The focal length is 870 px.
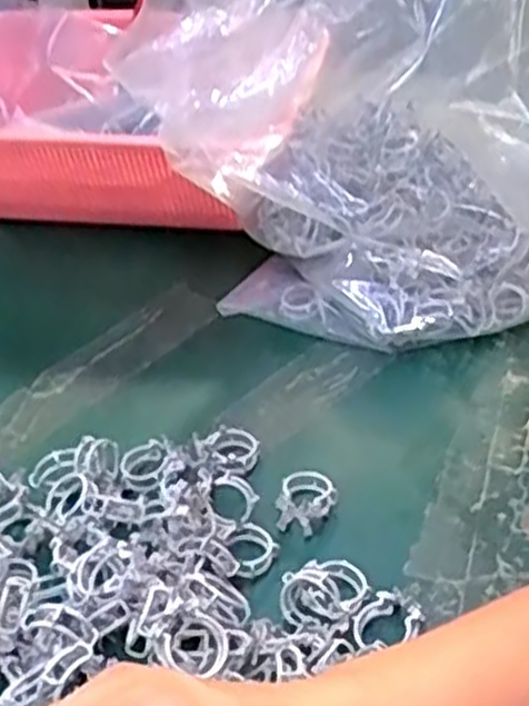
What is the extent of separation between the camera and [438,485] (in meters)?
0.414

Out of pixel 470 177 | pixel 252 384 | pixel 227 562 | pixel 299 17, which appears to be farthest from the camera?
pixel 470 177

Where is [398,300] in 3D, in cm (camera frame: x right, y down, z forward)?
(7.4, -2.9, 48.0)

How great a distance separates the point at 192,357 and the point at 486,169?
0.681ft

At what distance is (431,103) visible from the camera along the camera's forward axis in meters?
0.523

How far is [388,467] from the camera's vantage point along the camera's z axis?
0.425m

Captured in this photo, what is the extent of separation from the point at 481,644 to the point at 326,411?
0.202m

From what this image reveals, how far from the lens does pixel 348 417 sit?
17.82 inches

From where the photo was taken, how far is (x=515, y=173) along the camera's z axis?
507 millimetres

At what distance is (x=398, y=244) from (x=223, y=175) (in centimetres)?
10.1

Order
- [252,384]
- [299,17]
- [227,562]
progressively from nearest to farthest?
1. [227,562]
2. [299,17]
3. [252,384]

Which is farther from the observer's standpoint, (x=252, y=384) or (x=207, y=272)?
(x=207, y=272)

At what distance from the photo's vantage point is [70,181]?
573mm

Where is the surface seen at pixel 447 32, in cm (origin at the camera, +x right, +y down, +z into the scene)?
(10.1, -17.5, 48.6)

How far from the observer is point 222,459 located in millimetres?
423

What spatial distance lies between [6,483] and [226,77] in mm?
237

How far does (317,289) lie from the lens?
50.3 cm

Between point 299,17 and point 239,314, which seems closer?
point 299,17

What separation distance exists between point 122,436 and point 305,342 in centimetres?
12.1

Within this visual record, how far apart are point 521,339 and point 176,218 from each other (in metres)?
0.236

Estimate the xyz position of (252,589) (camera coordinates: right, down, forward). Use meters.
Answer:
(-0.005, 0.103, 0.374)

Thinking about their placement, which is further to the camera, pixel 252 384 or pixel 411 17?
pixel 252 384

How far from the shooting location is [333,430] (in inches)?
17.55
